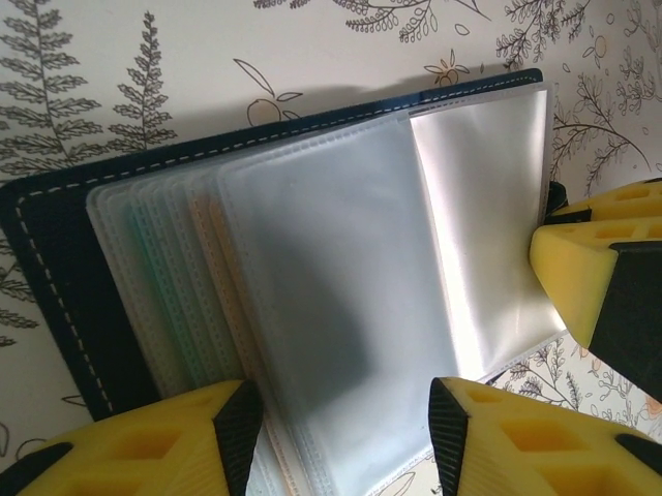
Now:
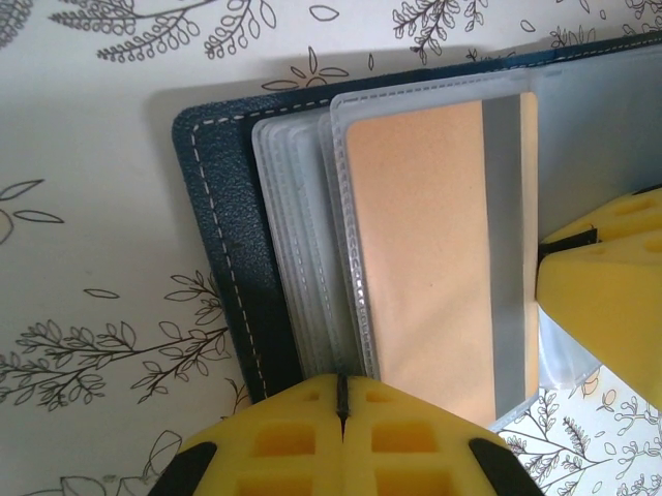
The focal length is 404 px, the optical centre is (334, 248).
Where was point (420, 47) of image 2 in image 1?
[508, 65]
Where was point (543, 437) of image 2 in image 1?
[553, 385]
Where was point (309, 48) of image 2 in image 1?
[451, 49]
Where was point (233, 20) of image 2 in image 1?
[416, 21]
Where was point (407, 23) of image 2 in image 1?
[503, 48]
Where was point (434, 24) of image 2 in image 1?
[517, 52]
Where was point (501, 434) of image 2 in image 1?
[527, 372]
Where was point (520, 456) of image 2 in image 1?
[538, 396]
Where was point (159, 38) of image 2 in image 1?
[378, 22]
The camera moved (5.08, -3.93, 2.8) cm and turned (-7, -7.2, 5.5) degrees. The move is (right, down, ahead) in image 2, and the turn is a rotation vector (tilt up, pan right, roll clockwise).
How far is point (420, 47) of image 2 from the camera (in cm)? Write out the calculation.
Match in image 1: (508, 65)
Lens distortion: small
Without the rotation = (508, 65) rotated by (7, 7.2, -5.5) degrees = (563, -35)
Shift in x = 563 - 420 = 143 px
Pixels from centre = 563 - 334 = 229 px
Depth = (focal length * move right - pixels from centre * move ahead) / shift = (404 * 5.08 - 229 * 2.8) / 143 = (2052.32 - 641.2) / 143 = 1411.12 / 143 = 9.9 cm
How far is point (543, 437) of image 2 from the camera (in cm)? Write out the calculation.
Match in image 1: (553, 385)
Lens distortion: small
Without the rotation = (553, 385) rotated by (7, 7.2, -5.5) degrees = (626, 316)
Shift in y = 316 - 437 = -121 px
Pixels from centre = 316 - 248 = 68 px
Depth = (focal length * move down - pixels from centre * move ahead) / shift = (404 * (-3.93) - 68 * 2.8) / (-121) = (-1587.72 - 190.4) / (-121) = -1778.12 / (-121) = 14.7 cm
